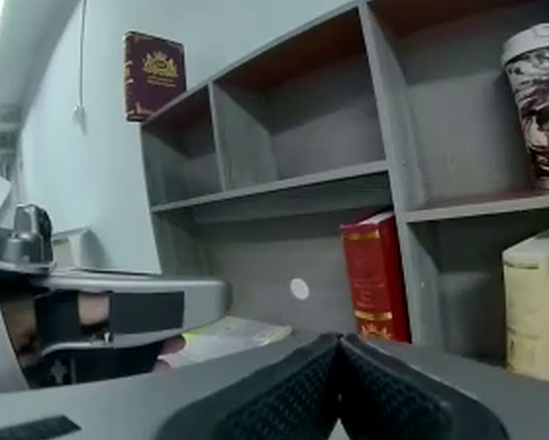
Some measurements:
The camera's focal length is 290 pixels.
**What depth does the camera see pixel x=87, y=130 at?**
Approximately 55.4 in.

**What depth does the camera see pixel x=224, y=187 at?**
Approximately 20.4 in.

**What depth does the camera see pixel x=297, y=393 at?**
Approximately 3.4 in.

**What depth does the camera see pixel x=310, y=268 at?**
Approximately 23.5 in.

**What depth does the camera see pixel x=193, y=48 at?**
Approximately 29.4 in.

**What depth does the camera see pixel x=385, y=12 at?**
Approximately 12.2 in.

